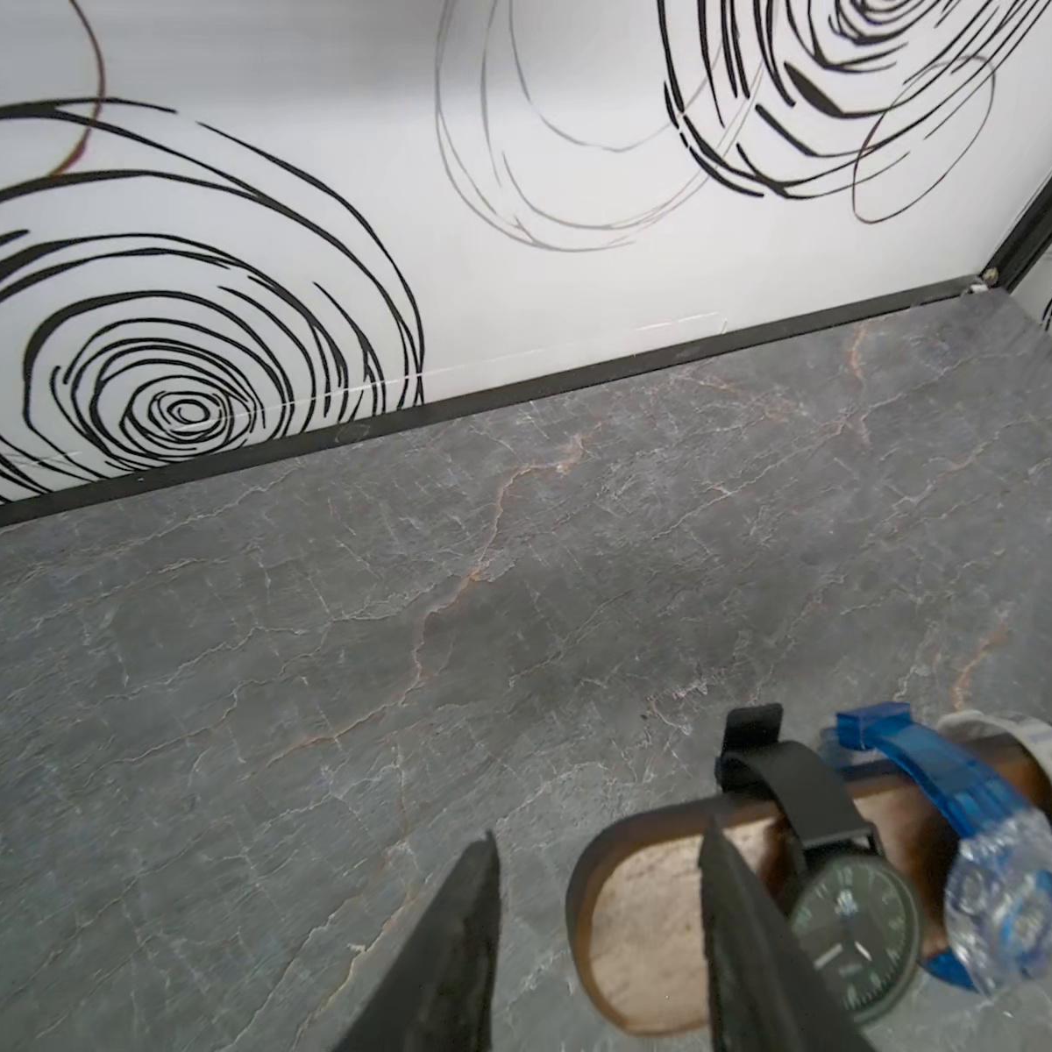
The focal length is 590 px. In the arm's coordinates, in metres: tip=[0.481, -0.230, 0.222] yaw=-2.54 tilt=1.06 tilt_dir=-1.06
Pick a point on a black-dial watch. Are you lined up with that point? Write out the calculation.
Black-dial watch: at (849, 900)
Spot straight below the gripper: (524, 918)
Error right in the image ≈ 0.072 m
Error up in the image ≈ -0.002 m
Image right, in the arm's axes = (cos(yaw), sin(yaw)) = (cos(-2.54), sin(-2.54)) = (-0.824, -0.566)
Image up, in the arm's axes = (-sin(yaw), cos(yaw)) = (0.566, -0.824)
Move = error right * image right + error up * image up = 0.072 * (-0.824, -0.566) + (-0.002) * (0.566, -0.824) = (-0.060, -0.039) m
Goal = tip + move = (0.481, -0.230) + (-0.060, -0.039) = (0.421, -0.269) m
Length of the move = sqrt((-0.060)^2 + (-0.039)^2) = 0.072 m
Lined up (within 0.02 m)? 0.072 >= 0.02, so no
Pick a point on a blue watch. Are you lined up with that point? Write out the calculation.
Blue watch: at (1007, 904)
Spot straight below the gripper: (524, 918)
Error right in the image ≈ 0.112 m
Error up in the image ≈ -0.003 m
Image right, in the arm's axes = (cos(yaw), sin(yaw)) = (cos(-2.54), sin(-2.54)) = (-0.824, -0.566)
Image up, in the arm's axes = (-sin(yaw), cos(yaw)) = (0.566, -0.824)
Move = error right * image right + error up * image up = 0.112 * (-0.824, -0.566) + (-0.003) * (0.566, -0.824) = (-0.094, -0.061) m
Goal = tip + move = (0.481, -0.230) + (-0.094, -0.061) = (0.387, -0.291) m
Length of the move = sqrt((-0.094)^2 + (-0.061)^2) = 0.112 m
Lined up (within 0.02 m)? 0.112 >= 0.02, so no
